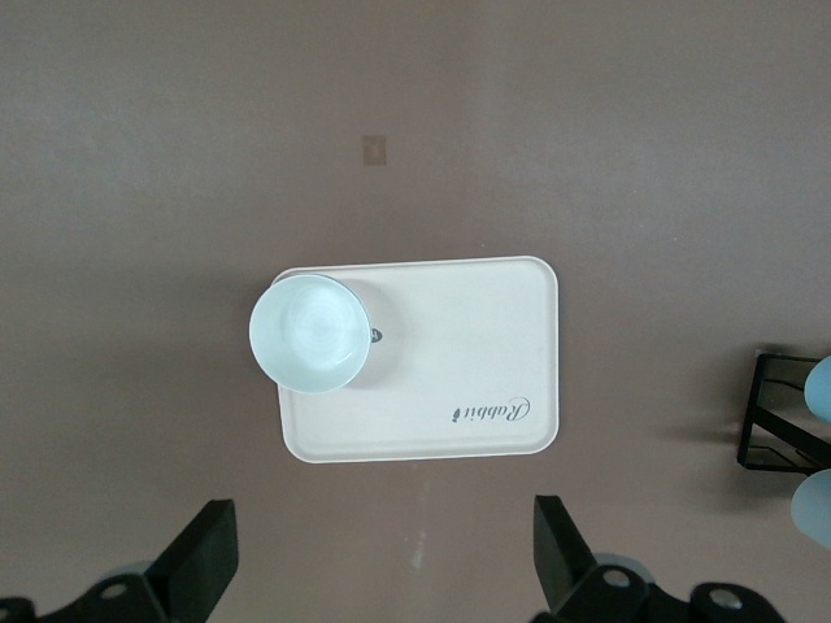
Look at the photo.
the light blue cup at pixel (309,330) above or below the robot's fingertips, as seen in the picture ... above
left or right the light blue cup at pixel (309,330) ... left
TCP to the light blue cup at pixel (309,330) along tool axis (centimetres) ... 38
